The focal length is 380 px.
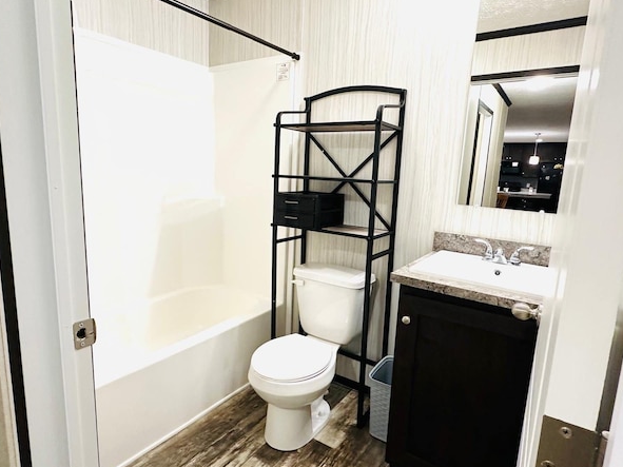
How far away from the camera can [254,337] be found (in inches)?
90.0

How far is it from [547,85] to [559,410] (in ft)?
5.47

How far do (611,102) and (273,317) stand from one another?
2.04m

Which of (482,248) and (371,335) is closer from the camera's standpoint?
(482,248)

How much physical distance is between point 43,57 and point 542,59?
1806 mm

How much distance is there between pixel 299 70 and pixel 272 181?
0.69 metres

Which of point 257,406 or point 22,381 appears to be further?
point 257,406

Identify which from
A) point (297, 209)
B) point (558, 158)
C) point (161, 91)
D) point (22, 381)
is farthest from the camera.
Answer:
point (161, 91)

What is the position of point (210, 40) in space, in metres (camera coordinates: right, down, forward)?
(-0.71, -1.35, 2.61)

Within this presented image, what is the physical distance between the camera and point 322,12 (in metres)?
2.11

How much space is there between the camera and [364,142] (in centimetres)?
209

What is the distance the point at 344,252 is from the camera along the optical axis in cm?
225

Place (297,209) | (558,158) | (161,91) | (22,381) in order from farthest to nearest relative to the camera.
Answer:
(161,91) → (297,209) → (558,158) → (22,381)

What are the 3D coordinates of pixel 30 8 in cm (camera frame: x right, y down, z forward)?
(-42, -34, 56)

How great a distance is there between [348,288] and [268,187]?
0.90m

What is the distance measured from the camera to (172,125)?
8.08 ft

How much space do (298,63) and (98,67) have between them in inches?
43.4

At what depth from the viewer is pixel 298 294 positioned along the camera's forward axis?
7.02 ft

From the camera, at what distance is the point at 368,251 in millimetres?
1826

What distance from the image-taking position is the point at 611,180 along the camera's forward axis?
1.09 feet

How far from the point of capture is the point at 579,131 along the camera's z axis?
0.49 metres

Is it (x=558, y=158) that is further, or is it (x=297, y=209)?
(x=297, y=209)

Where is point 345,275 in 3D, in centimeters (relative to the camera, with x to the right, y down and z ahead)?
(18, 23, 202)
